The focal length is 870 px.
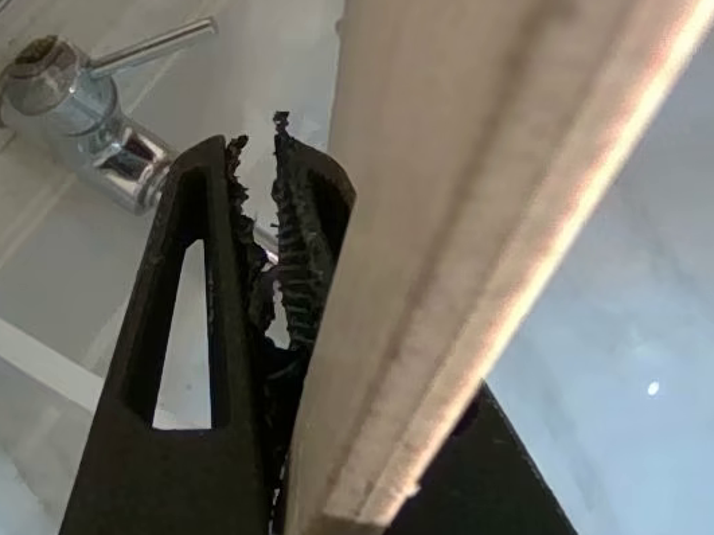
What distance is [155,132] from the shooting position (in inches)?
20.48

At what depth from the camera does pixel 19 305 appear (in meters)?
0.49

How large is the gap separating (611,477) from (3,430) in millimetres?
348

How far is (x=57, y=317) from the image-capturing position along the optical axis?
0.50 m

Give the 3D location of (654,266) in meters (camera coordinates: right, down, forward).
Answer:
(0.177, -0.002, 0.579)

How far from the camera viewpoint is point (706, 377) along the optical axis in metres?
0.56

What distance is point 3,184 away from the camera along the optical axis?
0.51 meters

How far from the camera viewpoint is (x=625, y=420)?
1.796ft

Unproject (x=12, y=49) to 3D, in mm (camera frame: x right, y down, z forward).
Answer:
(-193, -123, 455)

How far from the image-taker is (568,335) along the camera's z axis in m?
0.56

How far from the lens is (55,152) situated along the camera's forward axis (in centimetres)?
46.7

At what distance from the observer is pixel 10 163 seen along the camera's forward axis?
505 millimetres

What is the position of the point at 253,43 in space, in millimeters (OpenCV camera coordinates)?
(-70, -150, 571)
